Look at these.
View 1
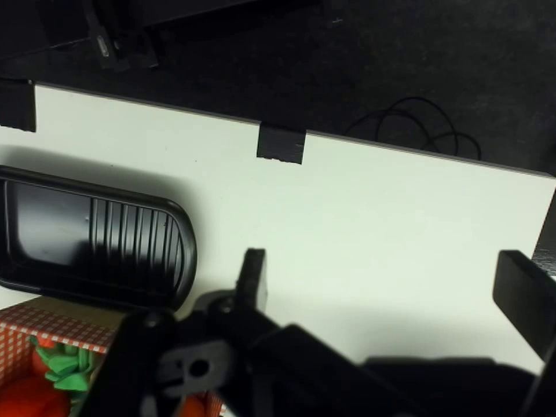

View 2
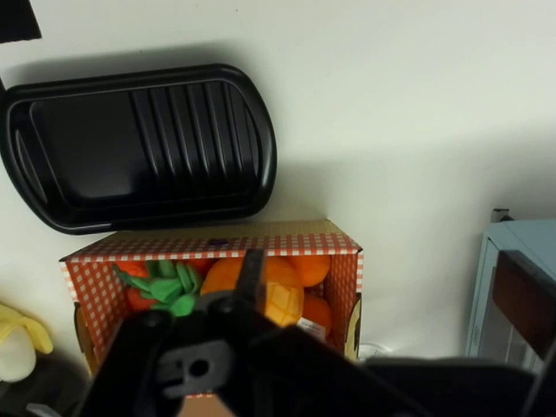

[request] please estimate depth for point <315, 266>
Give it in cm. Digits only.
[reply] 43.9
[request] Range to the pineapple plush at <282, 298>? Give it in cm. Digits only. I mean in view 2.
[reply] 38.9
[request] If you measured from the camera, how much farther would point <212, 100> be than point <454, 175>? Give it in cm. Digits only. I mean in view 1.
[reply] 77.5
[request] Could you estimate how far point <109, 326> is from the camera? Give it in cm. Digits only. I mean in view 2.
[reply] 44.2
